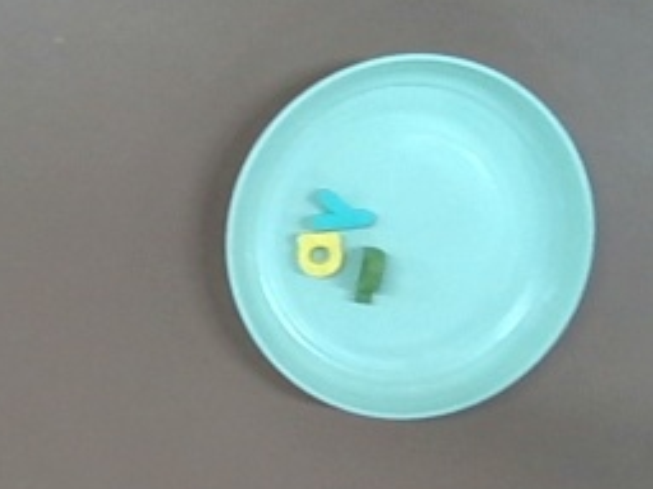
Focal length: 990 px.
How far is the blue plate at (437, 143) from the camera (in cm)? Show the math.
Physical span ≈ 19.7 cm
Edges: (228, 236), (593, 236)
Span in pixels = 593 - 228 = 365 px
Distance from the camera = focal length · physical span / span in pixels = 990 · 19.7 / 365 = 53.4 cm
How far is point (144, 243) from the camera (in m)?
0.563
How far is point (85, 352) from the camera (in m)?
0.580
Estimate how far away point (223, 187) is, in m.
0.555
